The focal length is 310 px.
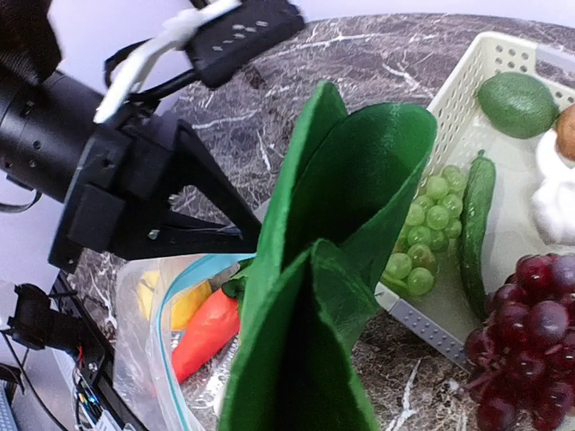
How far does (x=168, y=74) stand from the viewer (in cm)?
65.3

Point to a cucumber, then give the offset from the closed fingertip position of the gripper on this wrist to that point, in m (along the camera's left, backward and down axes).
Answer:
(473, 224), offset (-0.157, -0.121, -0.045)

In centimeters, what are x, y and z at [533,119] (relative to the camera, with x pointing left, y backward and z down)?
(-23.8, -21.0, -9.0)

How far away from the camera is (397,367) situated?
0.218m

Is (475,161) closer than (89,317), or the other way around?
(475,161)

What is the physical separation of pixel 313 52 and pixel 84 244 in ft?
1.668

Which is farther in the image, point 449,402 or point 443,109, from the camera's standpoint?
point 443,109

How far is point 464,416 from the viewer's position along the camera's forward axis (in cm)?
17.3

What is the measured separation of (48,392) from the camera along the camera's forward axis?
0.396 meters

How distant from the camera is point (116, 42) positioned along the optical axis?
0.538 meters

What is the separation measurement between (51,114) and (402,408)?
11.44 inches

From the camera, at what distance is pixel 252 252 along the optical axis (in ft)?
0.575

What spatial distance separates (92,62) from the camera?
1.676ft

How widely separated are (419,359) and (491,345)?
0.376 feet

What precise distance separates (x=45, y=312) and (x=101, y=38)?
549 millimetres

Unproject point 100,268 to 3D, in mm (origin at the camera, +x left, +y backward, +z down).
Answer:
(316, -476, 93)

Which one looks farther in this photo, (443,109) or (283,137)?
(283,137)

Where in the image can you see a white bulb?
(552, 202)

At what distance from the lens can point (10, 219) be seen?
44.5 centimetres
